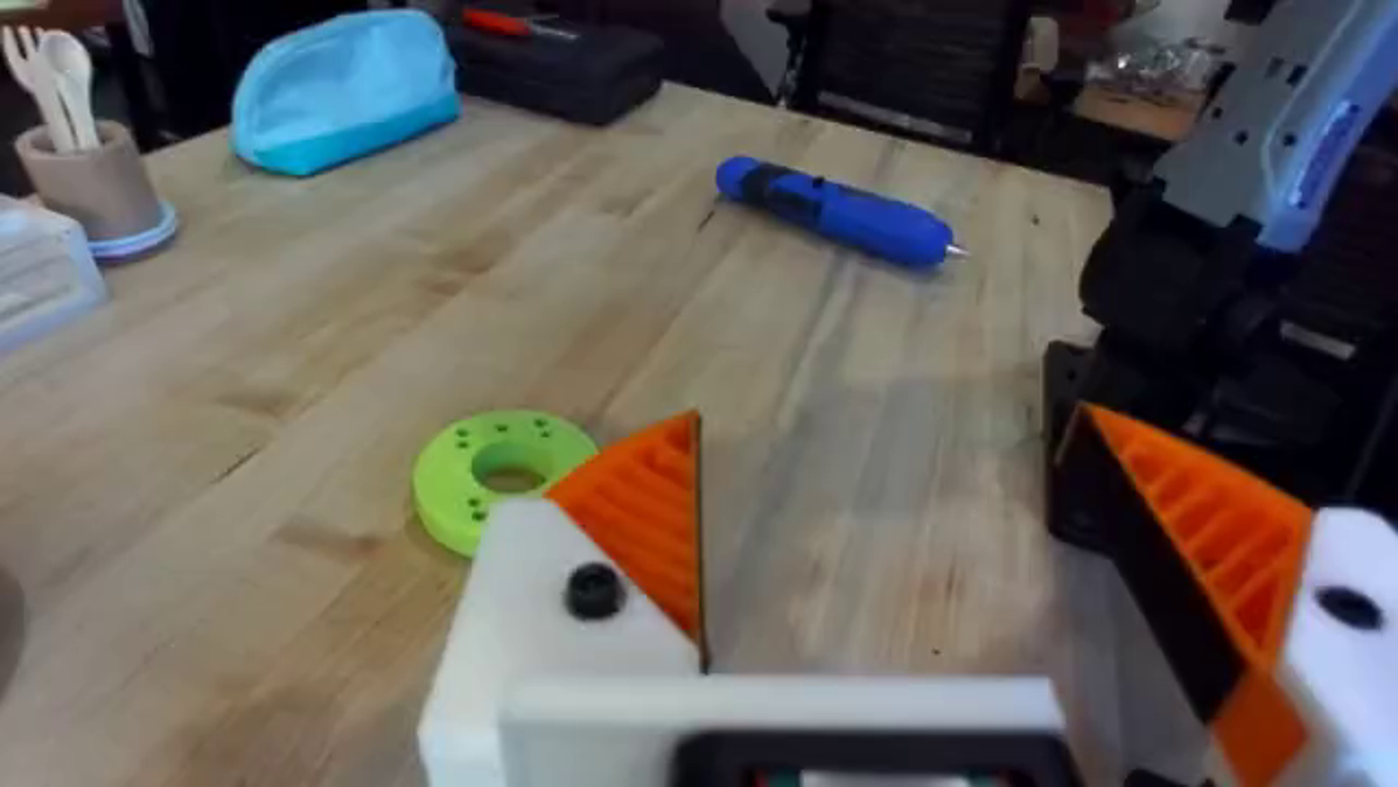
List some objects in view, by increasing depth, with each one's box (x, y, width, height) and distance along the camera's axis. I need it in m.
green ring: [413, 411, 183, 146], 0.353 m
brown cup: [15, 120, 147, 120], 0.482 m
white plastic spoon: [39, 31, 61, 120], 0.485 m
blue electric screwdriver: [716, 157, 249, 114], 0.617 m
light blue pouch: [232, 11, 229, 164], 0.628 m
black case: [446, 20, 218, 105], 0.767 m
black mesh chair: [773, 0, 258, 153], 1.641 m

